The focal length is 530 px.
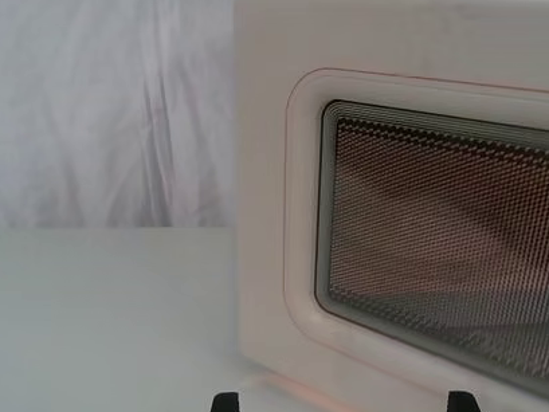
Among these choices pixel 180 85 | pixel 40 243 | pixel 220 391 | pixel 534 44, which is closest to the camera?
pixel 534 44

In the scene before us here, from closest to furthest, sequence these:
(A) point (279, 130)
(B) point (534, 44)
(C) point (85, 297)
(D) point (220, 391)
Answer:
(B) point (534, 44)
(A) point (279, 130)
(D) point (220, 391)
(C) point (85, 297)

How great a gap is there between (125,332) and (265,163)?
0.209 m

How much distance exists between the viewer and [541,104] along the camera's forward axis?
21.9cm

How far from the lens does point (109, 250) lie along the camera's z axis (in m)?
0.578

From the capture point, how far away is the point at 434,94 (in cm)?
24.9

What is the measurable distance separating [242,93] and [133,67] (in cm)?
39.1

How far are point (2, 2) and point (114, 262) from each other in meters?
0.327

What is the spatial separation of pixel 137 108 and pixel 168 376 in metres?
0.380

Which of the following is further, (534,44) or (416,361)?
(416,361)

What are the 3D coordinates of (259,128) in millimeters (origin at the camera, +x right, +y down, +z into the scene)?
(-8, -44, 305)

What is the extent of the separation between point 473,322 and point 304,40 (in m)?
0.175

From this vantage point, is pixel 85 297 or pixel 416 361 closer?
pixel 416 361

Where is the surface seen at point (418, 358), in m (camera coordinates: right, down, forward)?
(0.080, 0.086, 0.289)

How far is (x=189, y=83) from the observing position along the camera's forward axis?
0.654 meters

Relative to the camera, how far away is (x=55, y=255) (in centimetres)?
56.4

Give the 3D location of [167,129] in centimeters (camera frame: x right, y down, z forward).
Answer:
(-13.1, -9.4, 67.1)

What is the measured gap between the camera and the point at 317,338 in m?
0.334

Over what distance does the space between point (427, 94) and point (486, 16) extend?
0.043 metres

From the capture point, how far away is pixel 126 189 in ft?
2.270

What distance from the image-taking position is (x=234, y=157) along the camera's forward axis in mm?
684

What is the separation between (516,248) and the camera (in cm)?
24.9

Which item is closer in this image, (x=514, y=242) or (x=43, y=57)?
(x=514, y=242)
